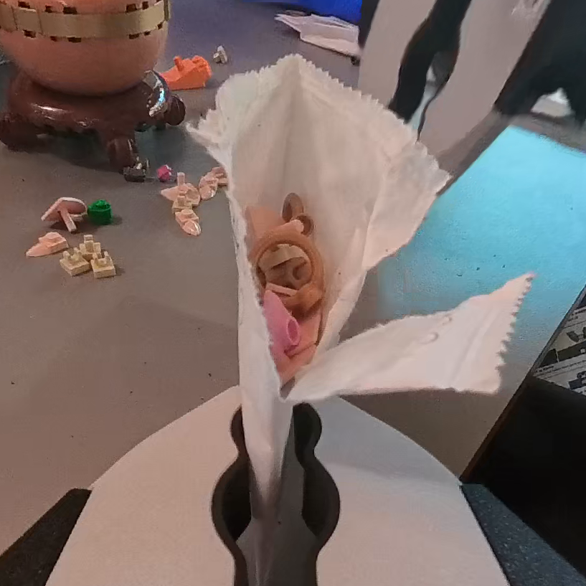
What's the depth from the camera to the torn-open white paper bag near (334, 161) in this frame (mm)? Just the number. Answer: 133
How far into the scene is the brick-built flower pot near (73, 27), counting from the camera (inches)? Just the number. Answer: 10
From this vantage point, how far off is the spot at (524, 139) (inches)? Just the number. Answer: 15
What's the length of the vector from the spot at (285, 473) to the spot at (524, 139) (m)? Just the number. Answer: 0.30
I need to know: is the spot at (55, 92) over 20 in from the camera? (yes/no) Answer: no
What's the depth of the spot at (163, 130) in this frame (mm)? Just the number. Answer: 344
